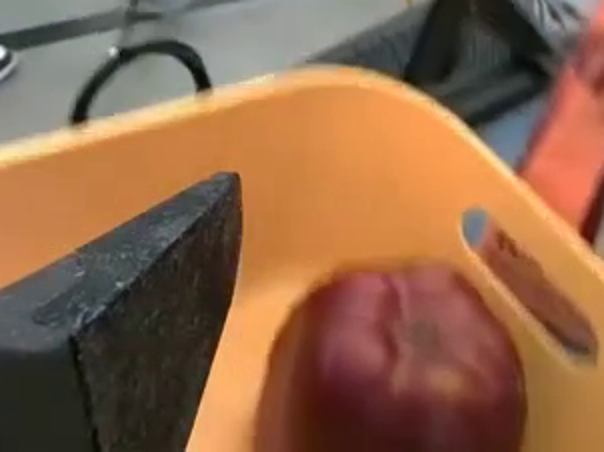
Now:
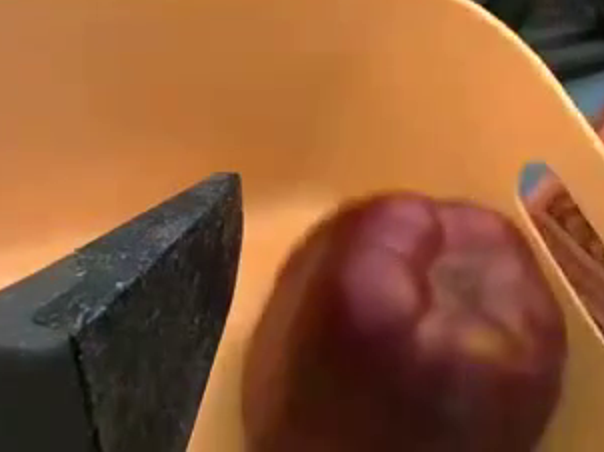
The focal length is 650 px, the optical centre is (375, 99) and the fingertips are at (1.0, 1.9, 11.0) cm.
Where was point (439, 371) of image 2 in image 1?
[411, 409]
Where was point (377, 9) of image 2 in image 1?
[323, 109]
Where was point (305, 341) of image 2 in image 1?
[300, 411]
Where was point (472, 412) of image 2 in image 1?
[447, 440]
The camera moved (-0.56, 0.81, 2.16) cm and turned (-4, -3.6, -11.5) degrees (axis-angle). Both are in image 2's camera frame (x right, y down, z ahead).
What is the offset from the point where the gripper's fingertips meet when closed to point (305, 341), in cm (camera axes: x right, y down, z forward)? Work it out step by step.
Match in image 1: (300, 411)
Lens distortion: small
Without the rotation = (300, 411) rotated by (4, 3.6, 11.5) degrees = (289, 339)
Disparity in x = 289 - 305 = -16 px
Pixels from centre = 289 - 375 = -86 px
Depth = (focal length * move right - pixels from centre * move ahead) / disparity = (650 * (-0.56) - (-86) * 2.16) / (-16) = (-364 - (-185.76)) / (-16) = -178.24 / (-16) = 11.1 cm
Right of the camera = (x - centre x) * depth / focal length = (305 - 375) * 11.1 / 650 = -1.2 cm
Down from the camera = (y - centre y) * depth / focal length = (341 - 99) * 11.1 / 650 = 4.1 cm
Offset = (right, down, depth) - fingertips = (-1.2, 4.1, 11.1) - (1.0, 1.9, 11.0) = (-2.2, 2.2, 0.1) cm
Between the fingers? no
